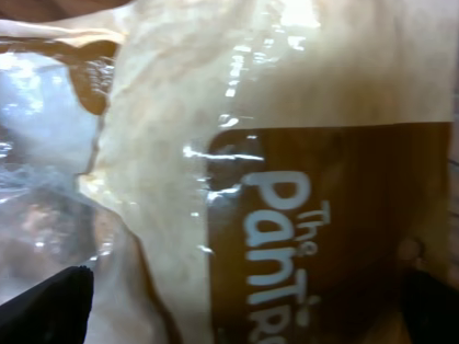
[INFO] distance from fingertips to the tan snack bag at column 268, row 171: 3.6 centimetres.
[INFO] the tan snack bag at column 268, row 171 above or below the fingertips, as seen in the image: Above.
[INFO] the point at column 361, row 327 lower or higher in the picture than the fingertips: Lower.
